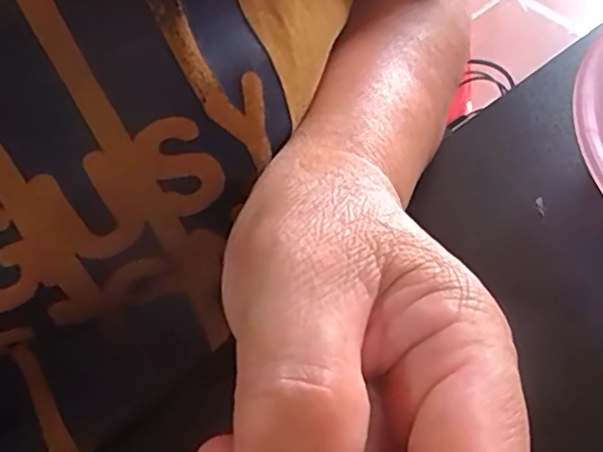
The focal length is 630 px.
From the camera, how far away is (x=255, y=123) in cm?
19.6

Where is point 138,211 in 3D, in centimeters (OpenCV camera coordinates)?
(-4.1, -0.3, 18.9)

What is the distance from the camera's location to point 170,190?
7.49 inches

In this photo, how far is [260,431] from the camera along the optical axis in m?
0.11

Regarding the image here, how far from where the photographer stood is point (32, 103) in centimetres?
17.9

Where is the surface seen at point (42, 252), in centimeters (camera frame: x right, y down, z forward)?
(-6.4, 0.8, 18.6)

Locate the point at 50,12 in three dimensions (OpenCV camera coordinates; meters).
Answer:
(-0.057, -0.051, 0.175)

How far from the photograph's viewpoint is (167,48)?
0.18m

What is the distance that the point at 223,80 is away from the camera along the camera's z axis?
0.19 m

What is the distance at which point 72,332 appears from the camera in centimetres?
21.5

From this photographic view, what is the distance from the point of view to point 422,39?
26.8 cm

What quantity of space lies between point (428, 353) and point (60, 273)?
0.11m

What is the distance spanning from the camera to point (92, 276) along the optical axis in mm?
191
